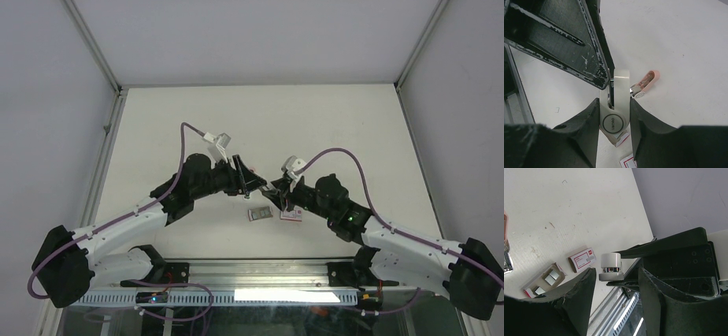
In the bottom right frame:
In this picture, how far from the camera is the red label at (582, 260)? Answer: The depth is 12.8 inches.
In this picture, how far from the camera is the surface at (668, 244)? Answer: The depth is 6.7 inches.
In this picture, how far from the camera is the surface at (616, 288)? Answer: The depth is 17.2 inches.
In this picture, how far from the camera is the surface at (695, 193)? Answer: The depth is 22.3 inches.
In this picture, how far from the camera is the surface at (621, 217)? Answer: The depth is 19.6 inches.
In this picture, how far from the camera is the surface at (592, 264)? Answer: The depth is 14.4 inches.
